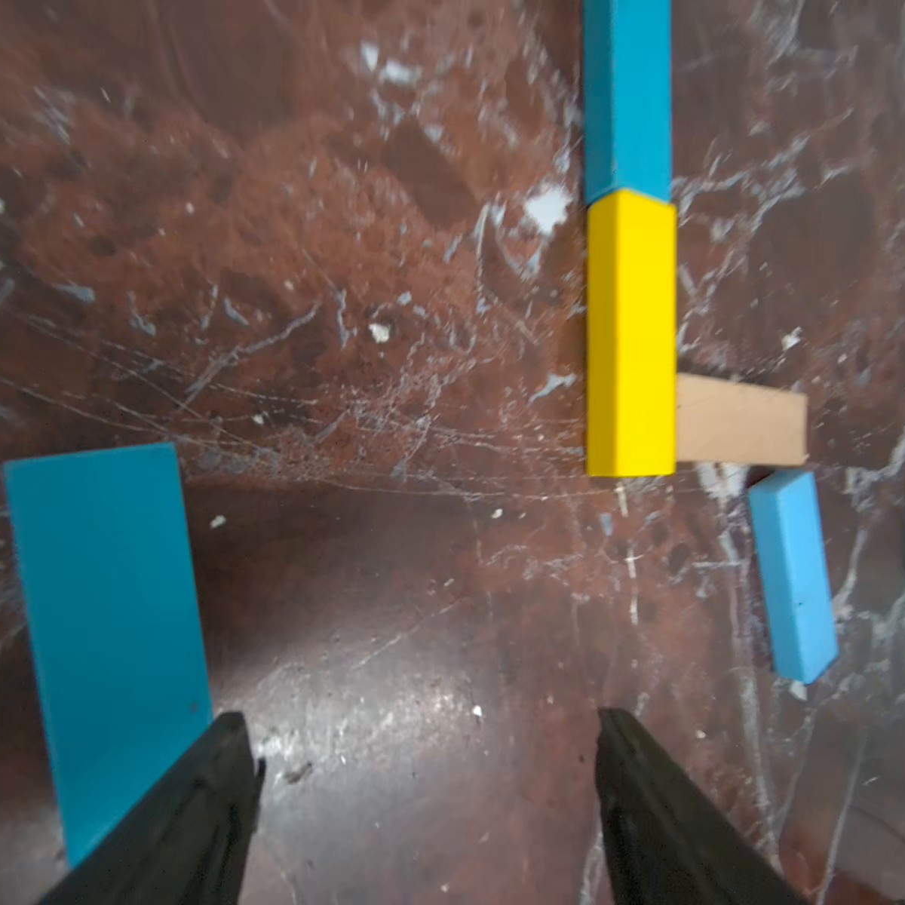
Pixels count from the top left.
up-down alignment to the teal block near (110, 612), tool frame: 1.5 centimeters up
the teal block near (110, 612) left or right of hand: left
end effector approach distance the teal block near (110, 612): 1.5 centimeters
